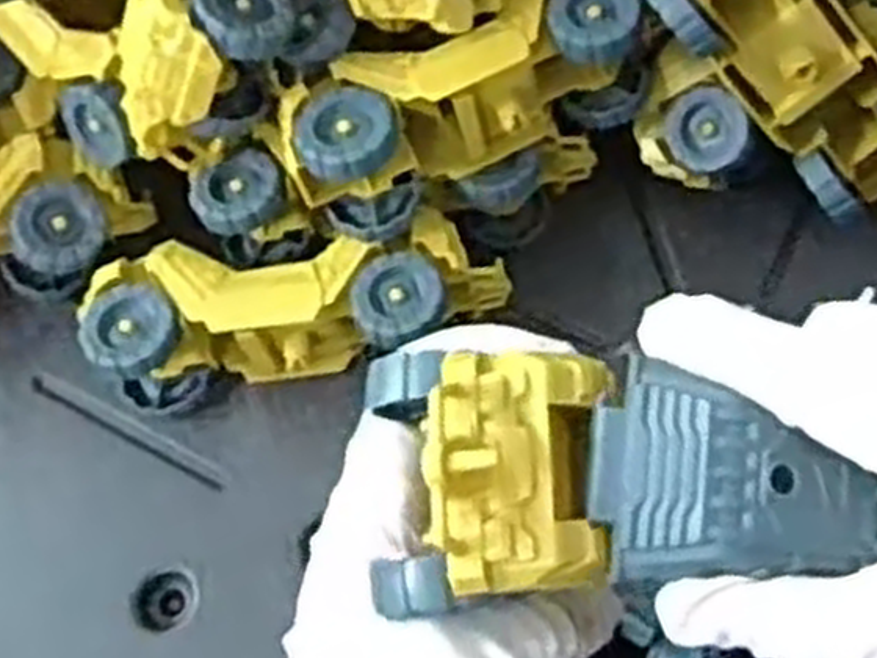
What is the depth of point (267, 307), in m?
0.52
